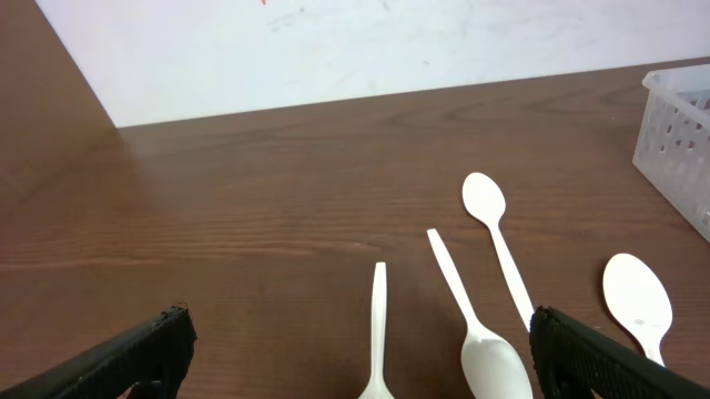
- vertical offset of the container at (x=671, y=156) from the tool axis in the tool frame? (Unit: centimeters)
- The up/down move of the end effector in its own frame that lines it up with the container at (x=671, y=156) is 2.8 centimeters down.
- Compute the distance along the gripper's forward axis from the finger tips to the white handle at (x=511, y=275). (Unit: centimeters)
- Estimated 15.8 centimeters.
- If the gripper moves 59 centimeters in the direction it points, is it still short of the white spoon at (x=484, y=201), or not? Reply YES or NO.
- NO
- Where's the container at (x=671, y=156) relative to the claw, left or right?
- That's right.
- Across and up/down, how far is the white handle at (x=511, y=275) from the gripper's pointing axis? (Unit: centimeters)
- The in-plane displacement from the gripper axis to the white handle at (x=511, y=275) amounts to 12.2 centimeters to the right and 10.6 centimeters down.
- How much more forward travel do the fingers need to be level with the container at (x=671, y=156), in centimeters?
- Approx. 21.8 centimeters.
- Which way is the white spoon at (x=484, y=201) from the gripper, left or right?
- The answer is right.
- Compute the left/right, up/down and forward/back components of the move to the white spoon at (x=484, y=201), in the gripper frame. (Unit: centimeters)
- In the gripper's frame, the offset from the fingertips to the white spoon at (x=484, y=201) is 12.2 centimeters to the right, 8.2 centimeters down and 24.1 centimeters forward.
